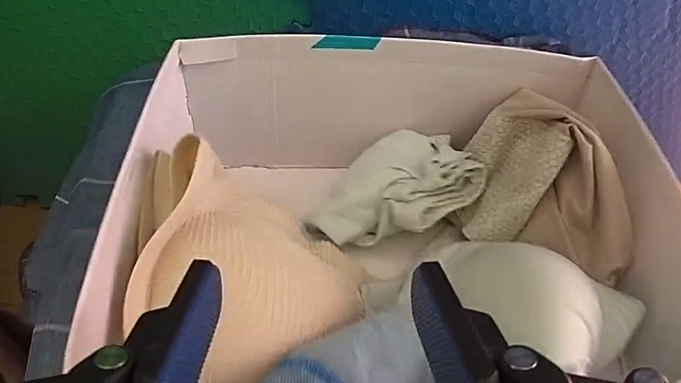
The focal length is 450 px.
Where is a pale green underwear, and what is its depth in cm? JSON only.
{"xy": [404, 189], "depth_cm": 27.1}
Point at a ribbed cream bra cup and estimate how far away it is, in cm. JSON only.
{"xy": [242, 266], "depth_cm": 19.5}
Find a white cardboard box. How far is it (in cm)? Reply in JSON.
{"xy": [669, 222], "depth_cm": 19.3}
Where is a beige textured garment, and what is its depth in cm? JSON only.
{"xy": [551, 163], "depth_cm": 24.1}
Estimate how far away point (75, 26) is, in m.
0.437
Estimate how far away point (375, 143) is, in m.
0.316
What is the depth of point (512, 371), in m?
0.072
